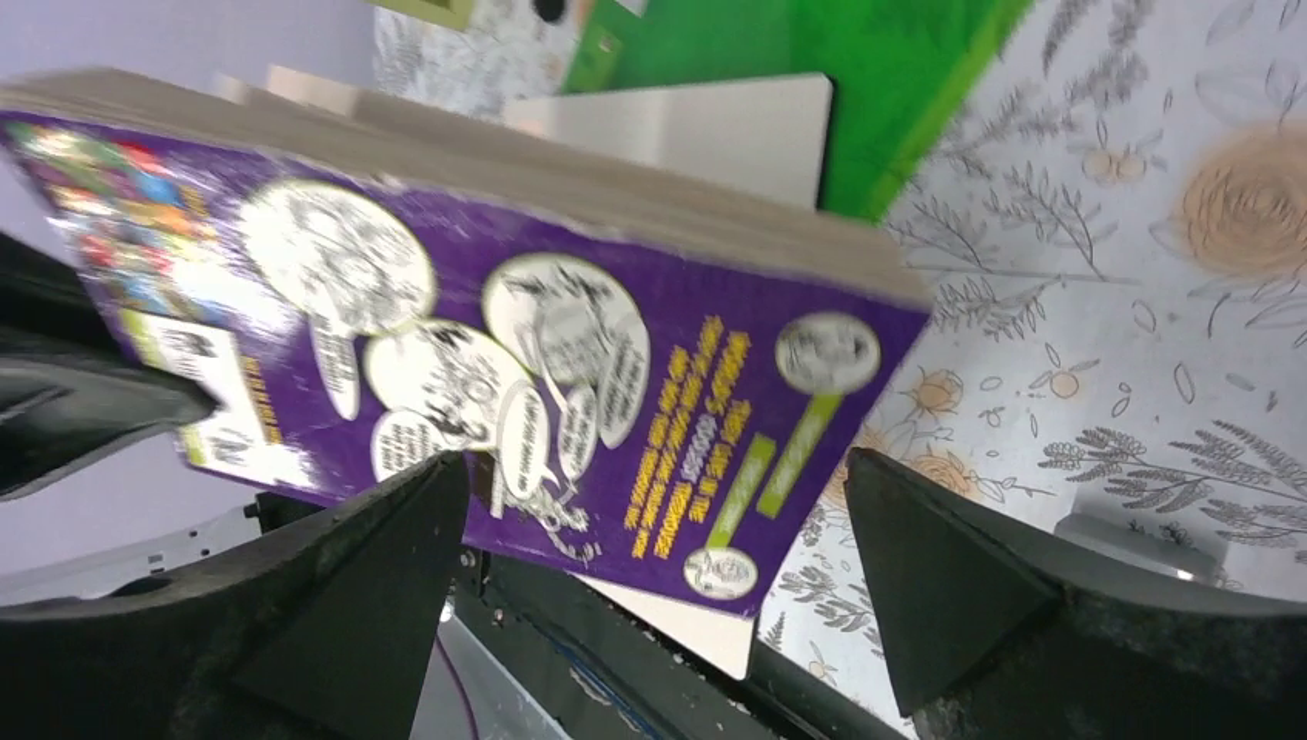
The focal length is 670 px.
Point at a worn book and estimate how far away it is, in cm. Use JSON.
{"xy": [429, 284], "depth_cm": 15.3}
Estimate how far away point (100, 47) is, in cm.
61.0
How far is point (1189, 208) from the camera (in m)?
0.21
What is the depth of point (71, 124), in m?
0.13
